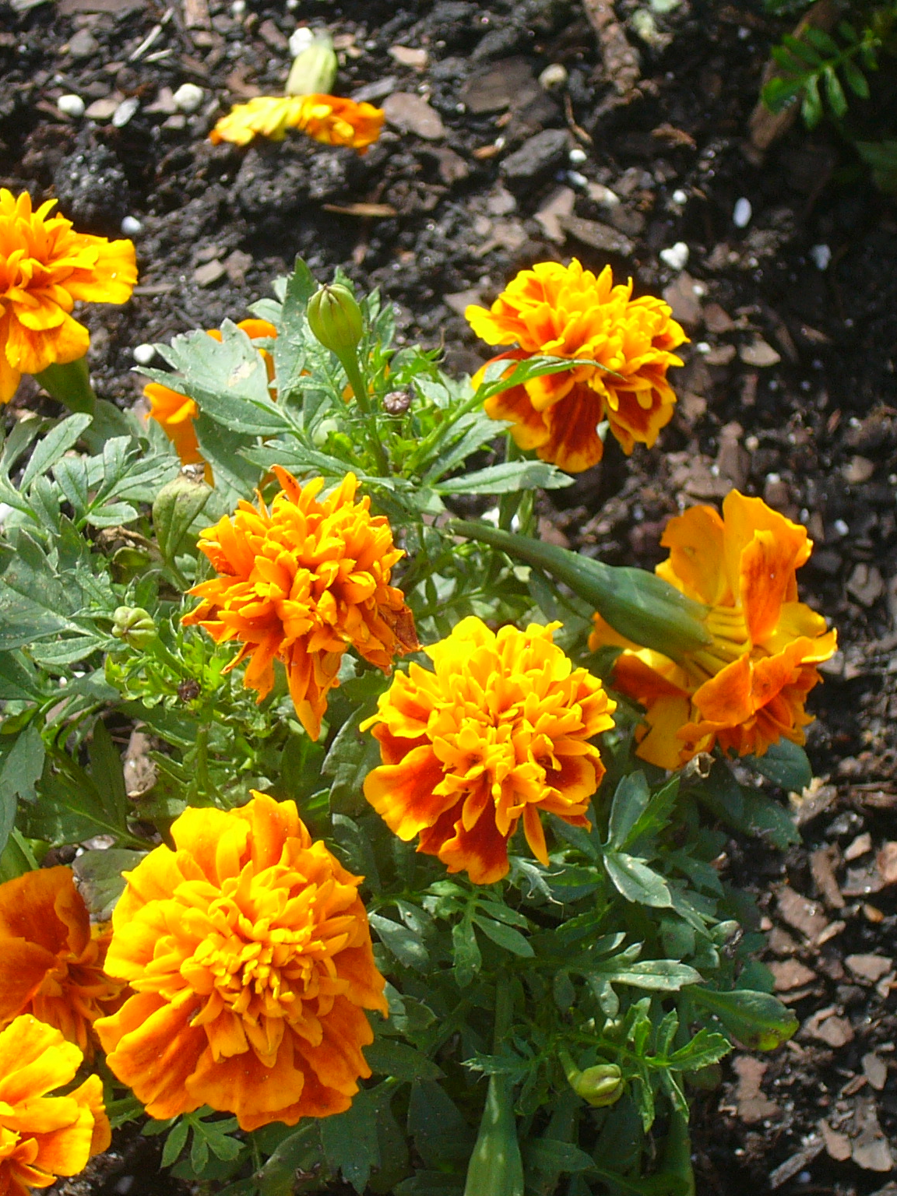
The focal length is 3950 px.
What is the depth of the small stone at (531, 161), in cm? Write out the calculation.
Edges: (506, 183), (568, 132)
Real size ≈ 2.1 cm
Apparent size = √((568 − 506)² + (183 − 132)²) = 80 px
Depth = focal length × real size / apparent size = 3950 × 2.1 / 80 = 103.7 cm
